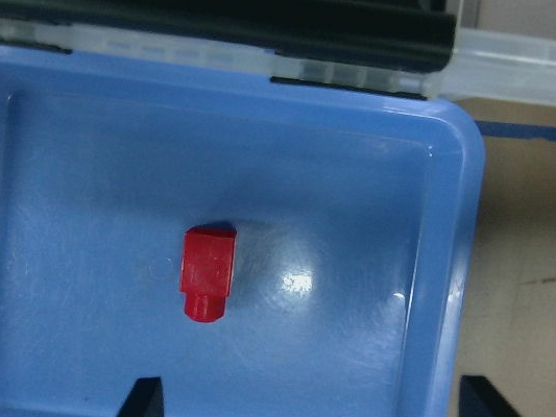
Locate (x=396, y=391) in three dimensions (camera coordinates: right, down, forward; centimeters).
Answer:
(8.3, 12.8, 33.7)

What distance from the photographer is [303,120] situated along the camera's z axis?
0.32 metres

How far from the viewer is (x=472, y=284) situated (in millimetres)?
334

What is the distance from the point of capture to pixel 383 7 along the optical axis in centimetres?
15.0

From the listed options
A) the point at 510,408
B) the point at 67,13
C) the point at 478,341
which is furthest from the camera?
the point at 478,341

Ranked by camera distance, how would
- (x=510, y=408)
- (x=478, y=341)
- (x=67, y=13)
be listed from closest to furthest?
(x=510, y=408)
(x=67, y=13)
(x=478, y=341)

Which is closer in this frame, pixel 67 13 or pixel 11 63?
pixel 67 13

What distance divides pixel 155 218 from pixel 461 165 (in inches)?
7.91

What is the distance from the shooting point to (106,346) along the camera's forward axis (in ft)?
1.07

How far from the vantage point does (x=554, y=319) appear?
1.110 ft

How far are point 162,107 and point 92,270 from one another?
0.12 meters

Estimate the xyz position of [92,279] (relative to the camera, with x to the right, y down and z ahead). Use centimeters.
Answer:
(-12.5, 4.8, 32.4)

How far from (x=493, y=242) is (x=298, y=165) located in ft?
0.48

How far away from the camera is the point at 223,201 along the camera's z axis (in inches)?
12.76

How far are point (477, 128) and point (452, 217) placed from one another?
0.06m

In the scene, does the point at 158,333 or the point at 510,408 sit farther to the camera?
the point at 158,333

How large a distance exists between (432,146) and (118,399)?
273 millimetres

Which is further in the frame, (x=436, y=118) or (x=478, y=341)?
(x=478, y=341)

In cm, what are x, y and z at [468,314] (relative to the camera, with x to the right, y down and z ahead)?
(13.3, 7.4, 33.6)

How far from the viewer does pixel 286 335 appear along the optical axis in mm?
332

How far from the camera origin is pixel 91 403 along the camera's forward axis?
330 mm

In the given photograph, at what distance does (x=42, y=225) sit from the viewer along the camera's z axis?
0.32 meters

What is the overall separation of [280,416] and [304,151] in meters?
0.18
